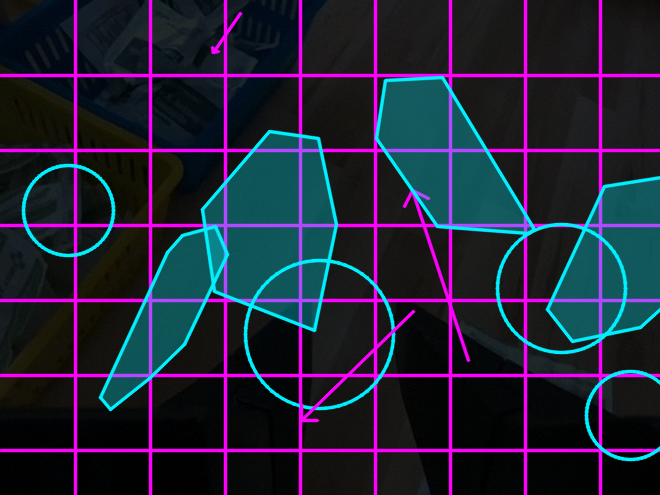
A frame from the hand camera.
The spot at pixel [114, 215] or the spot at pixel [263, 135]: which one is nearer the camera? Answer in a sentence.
The spot at pixel [114, 215] is nearer the lens.
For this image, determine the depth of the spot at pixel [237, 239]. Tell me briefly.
Roughly 0.244 metres from the viewpoint.
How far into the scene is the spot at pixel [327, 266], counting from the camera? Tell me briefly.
Somewhere near 0.247 metres.
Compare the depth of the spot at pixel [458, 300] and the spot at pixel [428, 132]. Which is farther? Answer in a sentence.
The spot at pixel [428, 132] is further.
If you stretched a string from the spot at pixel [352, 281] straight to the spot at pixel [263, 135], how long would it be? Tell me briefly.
roughly 0.110 metres
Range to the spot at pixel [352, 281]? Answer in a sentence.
I'd say 0.246 metres.
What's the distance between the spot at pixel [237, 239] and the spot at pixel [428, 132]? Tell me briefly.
Roughly 0.155 metres in a straight line.
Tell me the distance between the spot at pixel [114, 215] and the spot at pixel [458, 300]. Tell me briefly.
approx 0.188 metres
